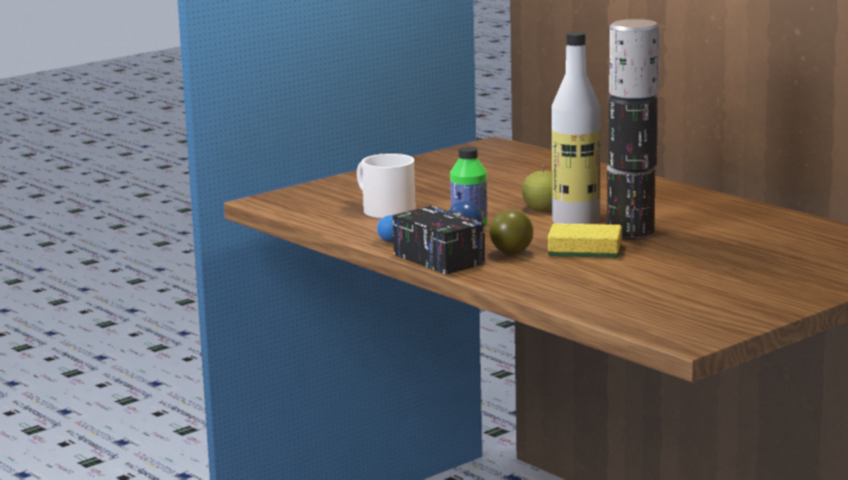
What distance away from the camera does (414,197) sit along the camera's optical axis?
3.054 meters

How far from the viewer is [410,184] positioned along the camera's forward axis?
3033 millimetres

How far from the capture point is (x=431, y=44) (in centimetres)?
345.8

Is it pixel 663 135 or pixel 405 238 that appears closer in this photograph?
pixel 405 238

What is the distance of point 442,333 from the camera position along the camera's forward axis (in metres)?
3.633

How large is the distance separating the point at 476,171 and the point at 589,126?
0.621 ft

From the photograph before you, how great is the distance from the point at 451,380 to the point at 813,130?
986 millimetres

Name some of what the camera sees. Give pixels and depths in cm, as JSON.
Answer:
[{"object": "can", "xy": [632, 134], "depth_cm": 281.9}, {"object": "bottle", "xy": [469, 180], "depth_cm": 293.2}]

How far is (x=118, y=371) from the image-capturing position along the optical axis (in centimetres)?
429.0

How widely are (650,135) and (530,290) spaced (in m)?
0.339

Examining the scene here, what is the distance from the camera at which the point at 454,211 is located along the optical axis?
2892 millimetres

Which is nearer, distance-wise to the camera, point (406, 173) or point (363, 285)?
point (406, 173)

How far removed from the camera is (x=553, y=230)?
2.833 metres

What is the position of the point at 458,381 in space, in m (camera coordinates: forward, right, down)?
(3.689, 0.068, 0.278)

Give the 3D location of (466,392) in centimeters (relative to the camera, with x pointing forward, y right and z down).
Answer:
(371.0, 8.4, 30.2)

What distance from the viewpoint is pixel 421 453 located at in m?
3.664

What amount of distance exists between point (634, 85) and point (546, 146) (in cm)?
70.3

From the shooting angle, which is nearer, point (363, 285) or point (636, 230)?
point (636, 230)
